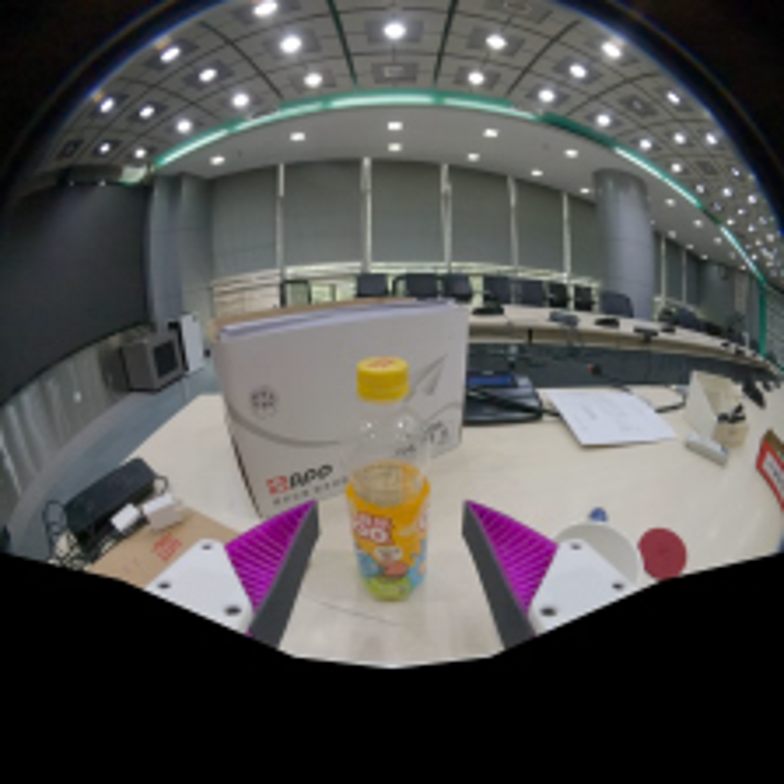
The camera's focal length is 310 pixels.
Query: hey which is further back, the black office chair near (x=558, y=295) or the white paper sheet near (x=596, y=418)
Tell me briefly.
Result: The black office chair is deeper.
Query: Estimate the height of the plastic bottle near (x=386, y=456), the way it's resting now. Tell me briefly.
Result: It's 21.2 cm tall.
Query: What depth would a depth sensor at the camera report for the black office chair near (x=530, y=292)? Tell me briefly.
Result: 499.9 cm or so.
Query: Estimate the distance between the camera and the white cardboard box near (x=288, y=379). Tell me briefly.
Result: 29.1 cm, roughly.
